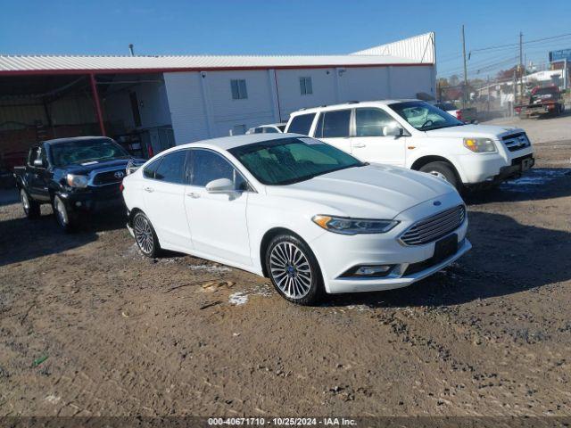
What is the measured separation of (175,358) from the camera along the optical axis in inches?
142

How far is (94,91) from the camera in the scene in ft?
71.4

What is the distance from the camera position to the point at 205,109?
26031 mm

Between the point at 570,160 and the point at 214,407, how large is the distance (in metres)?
10.9

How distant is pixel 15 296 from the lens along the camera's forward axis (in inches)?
217

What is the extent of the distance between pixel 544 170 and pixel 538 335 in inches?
306

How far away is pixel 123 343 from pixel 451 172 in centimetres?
562

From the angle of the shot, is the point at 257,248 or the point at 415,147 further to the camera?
the point at 415,147

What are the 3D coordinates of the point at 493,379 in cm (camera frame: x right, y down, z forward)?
(134, 106, 292)

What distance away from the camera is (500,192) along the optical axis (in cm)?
832

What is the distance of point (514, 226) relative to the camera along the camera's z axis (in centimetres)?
609

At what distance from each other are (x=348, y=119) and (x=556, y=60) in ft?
250

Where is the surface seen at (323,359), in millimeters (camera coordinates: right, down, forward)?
(279, 1074, 3346)

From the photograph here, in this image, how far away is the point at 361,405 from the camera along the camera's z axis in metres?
2.81

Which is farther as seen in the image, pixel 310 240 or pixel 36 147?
pixel 36 147

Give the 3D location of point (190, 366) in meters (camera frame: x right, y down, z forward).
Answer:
(-0.72, 1.16, 3.46)

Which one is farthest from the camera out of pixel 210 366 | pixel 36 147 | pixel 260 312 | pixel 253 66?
pixel 253 66

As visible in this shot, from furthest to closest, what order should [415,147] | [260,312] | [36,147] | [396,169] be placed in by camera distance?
[36,147], [415,147], [396,169], [260,312]

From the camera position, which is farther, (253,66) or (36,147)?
(253,66)

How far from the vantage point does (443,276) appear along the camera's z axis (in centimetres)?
458

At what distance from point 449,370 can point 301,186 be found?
2.10m

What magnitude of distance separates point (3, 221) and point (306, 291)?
10.0 meters

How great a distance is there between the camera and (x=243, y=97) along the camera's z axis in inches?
1081
